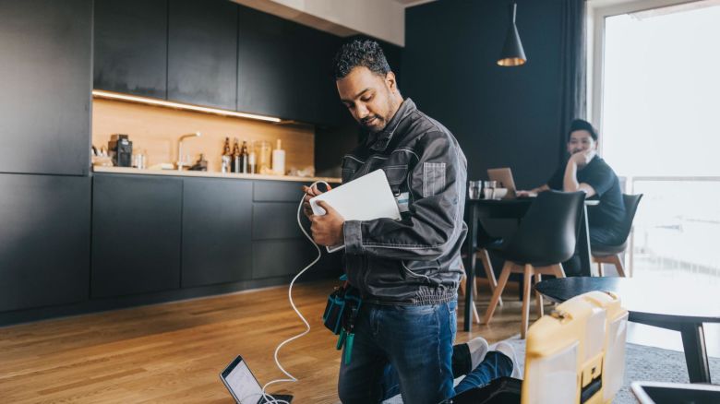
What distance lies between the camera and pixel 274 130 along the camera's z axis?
16.9ft

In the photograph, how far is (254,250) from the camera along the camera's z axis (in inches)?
166

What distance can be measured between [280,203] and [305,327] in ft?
4.88

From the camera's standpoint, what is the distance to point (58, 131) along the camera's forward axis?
10.4 feet

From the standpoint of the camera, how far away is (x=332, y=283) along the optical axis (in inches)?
185

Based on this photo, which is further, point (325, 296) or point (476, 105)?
point (476, 105)

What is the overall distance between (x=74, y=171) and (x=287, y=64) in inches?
79.7

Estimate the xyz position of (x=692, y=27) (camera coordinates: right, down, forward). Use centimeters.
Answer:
(242, -127, 421)

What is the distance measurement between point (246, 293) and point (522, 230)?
2.02m

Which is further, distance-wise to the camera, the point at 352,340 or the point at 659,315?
the point at 352,340

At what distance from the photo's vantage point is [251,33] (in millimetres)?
4418

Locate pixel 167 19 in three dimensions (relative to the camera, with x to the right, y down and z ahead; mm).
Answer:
(-1281, -1213, 3846)

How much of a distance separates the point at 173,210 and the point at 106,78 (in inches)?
35.6

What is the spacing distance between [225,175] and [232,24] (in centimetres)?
116

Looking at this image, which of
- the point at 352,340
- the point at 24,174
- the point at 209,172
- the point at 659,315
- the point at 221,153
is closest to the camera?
the point at 659,315

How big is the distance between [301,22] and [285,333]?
2.84m

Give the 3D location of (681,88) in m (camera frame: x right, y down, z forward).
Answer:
(2.35, -0.83, 4.22)

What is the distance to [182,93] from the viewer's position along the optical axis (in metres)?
4.00

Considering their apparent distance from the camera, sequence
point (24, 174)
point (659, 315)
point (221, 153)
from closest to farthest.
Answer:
point (659, 315) → point (24, 174) → point (221, 153)

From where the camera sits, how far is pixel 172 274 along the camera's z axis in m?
3.72

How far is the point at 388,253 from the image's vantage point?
134 cm

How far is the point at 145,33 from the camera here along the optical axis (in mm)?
3721

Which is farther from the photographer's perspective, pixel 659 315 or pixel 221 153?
pixel 221 153
